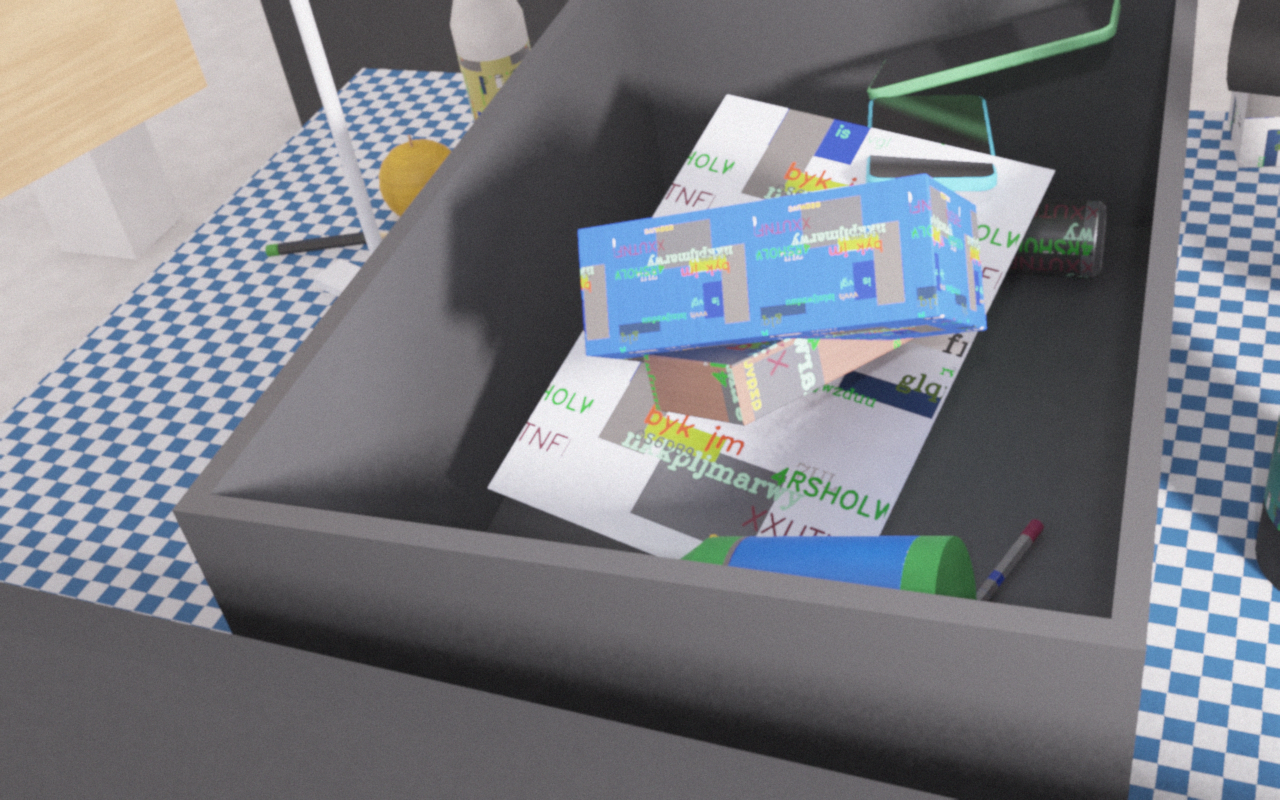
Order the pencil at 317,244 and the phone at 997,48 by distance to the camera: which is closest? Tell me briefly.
The phone.
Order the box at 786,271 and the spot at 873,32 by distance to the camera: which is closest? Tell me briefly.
The box at 786,271.
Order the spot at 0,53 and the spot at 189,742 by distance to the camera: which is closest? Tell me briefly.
The spot at 189,742.
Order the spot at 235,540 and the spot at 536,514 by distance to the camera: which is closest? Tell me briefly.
The spot at 235,540.
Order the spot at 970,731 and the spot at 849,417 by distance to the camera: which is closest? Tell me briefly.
The spot at 970,731.
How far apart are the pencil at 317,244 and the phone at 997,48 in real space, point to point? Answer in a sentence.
My estimate is 0.573 meters.
